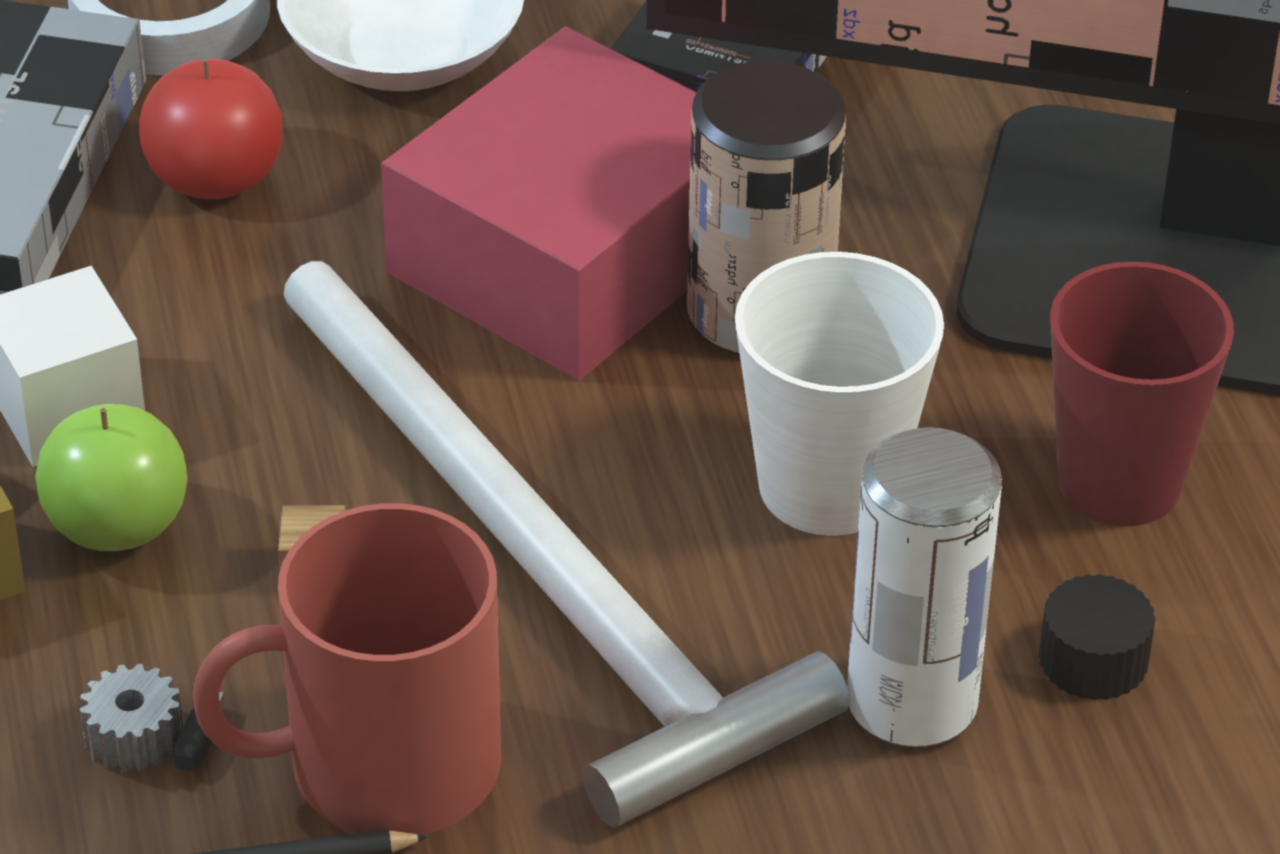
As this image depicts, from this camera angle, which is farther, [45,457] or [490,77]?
[490,77]

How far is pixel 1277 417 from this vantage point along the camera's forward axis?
5.369ft

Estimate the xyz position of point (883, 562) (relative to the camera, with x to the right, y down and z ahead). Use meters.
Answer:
(0.093, 0.052, 1.428)

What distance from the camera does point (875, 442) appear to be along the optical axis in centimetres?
153.7

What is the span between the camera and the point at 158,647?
1.532 meters

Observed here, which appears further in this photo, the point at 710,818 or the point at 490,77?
the point at 490,77

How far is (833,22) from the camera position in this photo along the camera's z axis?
1.662 metres

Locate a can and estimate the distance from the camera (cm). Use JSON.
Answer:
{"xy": [922, 585], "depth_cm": 142.7}

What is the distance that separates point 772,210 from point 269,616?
0.275m

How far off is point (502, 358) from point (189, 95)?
0.191 m

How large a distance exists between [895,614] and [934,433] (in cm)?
7.2

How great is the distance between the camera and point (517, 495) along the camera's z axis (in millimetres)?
1561

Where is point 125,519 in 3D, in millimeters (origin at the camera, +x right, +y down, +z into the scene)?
(-212, 38, 1538)

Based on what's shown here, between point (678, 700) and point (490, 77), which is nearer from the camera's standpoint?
point (678, 700)

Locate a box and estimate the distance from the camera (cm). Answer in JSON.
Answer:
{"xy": [550, 202], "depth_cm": 163.5}

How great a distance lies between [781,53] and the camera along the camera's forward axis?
5.820 feet

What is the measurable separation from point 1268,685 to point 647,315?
1.089 feet

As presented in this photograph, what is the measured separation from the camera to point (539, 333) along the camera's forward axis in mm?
1648

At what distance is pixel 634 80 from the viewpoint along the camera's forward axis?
66.80 inches
